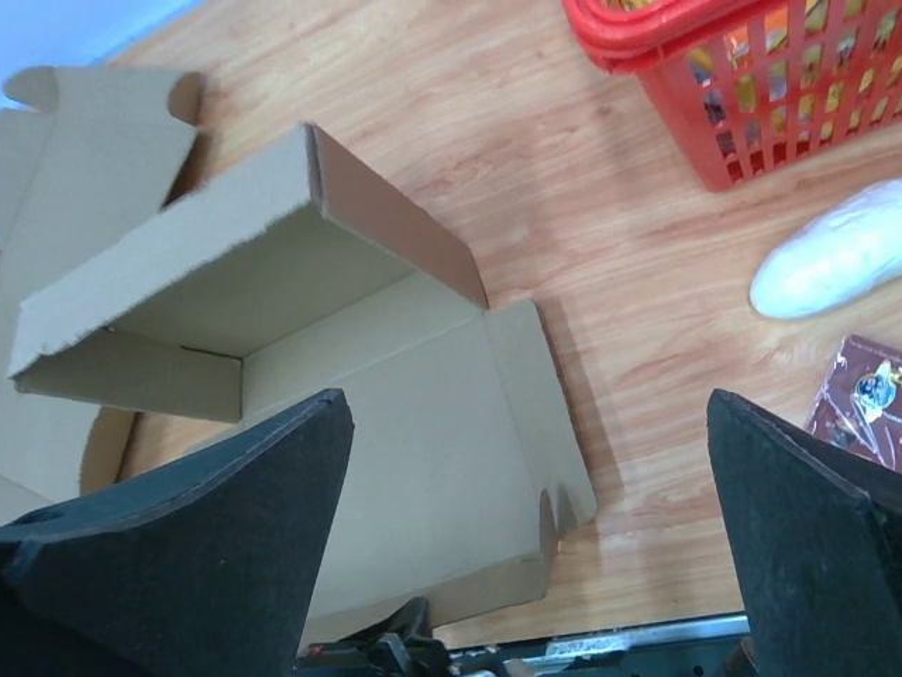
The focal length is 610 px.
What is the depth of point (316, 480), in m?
0.13
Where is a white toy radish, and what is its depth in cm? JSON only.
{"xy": [892, 226], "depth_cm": 33.9}
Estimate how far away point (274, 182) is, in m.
0.33
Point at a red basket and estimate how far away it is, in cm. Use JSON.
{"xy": [764, 98], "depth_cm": 29.6}
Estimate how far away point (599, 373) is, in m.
0.44
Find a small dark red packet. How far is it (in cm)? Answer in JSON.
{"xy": [888, 394], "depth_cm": 36.4}
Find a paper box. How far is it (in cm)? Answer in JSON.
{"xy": [291, 288], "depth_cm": 44.8}
